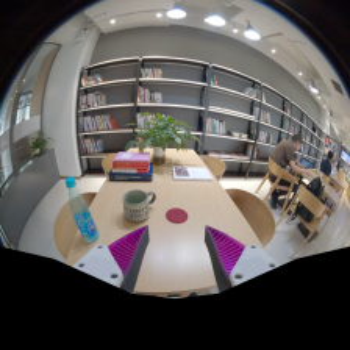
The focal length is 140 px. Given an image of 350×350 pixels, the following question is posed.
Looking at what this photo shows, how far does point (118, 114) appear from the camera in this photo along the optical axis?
2038 millimetres

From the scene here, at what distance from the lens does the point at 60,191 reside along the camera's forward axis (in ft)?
5.414

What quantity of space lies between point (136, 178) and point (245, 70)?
9.327ft

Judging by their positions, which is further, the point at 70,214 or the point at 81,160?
the point at 81,160

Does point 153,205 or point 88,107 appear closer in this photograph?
point 153,205

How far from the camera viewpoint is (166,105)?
1846 mm

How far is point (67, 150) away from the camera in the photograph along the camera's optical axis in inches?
71.68

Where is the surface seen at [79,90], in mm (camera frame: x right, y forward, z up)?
(-1612, 1461, 1410)

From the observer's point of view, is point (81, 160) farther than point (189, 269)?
Yes

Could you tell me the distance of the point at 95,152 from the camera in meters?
2.121

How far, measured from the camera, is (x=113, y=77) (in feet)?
5.538

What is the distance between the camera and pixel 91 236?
341 millimetres

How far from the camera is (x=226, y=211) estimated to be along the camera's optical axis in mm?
563

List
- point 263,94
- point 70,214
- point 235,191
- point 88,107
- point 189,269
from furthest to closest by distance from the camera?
point 263,94
point 88,107
point 235,191
point 70,214
point 189,269

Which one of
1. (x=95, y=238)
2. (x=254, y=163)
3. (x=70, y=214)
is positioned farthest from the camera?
(x=254, y=163)

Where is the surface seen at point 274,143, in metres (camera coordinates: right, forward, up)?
(2.330, 2.535, 0.746)

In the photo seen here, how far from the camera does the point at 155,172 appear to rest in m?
0.868

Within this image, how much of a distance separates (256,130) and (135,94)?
214.5 centimetres

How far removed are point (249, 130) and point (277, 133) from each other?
93.2cm

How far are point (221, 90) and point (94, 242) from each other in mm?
2394

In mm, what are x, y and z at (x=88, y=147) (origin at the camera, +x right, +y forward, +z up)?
(-1576, 2062, 485)

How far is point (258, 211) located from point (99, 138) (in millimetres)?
2554

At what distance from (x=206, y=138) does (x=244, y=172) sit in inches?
47.85
